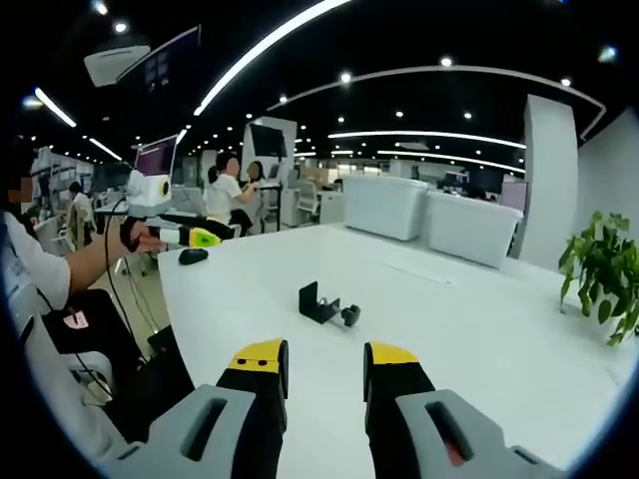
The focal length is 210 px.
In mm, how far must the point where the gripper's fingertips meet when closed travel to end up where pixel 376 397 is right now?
70

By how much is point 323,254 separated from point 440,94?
3.993 m

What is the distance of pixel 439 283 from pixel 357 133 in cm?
524.2

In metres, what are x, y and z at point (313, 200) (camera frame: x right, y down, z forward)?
(-0.283, -0.698, 3.641)

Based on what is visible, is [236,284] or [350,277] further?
[350,277]

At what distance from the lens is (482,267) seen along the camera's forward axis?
0.637m

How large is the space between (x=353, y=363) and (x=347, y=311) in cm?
8.7

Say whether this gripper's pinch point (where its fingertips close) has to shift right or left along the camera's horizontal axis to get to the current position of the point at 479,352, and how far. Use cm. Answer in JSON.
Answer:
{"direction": "right", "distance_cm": 24.7}

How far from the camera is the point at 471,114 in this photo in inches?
119.85

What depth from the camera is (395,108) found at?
3.791 m

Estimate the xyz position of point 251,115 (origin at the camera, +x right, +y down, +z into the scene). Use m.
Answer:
(-1.939, -3.101, 4.321)

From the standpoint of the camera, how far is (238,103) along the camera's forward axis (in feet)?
12.025

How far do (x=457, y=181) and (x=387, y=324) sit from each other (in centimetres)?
531.4

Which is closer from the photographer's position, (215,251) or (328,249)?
(215,251)

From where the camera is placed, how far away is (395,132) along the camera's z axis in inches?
184.81

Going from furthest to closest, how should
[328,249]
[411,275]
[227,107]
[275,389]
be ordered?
[227,107], [328,249], [411,275], [275,389]

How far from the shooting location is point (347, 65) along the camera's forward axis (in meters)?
2.476

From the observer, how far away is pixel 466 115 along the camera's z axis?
3.133m

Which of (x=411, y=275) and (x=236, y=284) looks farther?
(x=411, y=275)

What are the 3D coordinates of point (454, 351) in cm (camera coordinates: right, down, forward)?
(20.8, 18.6, 26.9)

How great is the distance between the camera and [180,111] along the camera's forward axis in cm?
311.9

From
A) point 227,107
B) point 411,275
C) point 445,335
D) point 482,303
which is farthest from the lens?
point 227,107

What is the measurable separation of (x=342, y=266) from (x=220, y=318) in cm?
36.9

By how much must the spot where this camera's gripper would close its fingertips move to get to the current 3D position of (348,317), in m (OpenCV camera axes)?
(0.020, 0.068, 0.189)

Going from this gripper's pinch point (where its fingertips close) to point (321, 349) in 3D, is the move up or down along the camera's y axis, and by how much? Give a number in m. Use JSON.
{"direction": "down", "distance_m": 0.108}

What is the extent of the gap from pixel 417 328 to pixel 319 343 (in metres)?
0.182

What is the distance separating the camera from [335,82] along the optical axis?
9.425ft
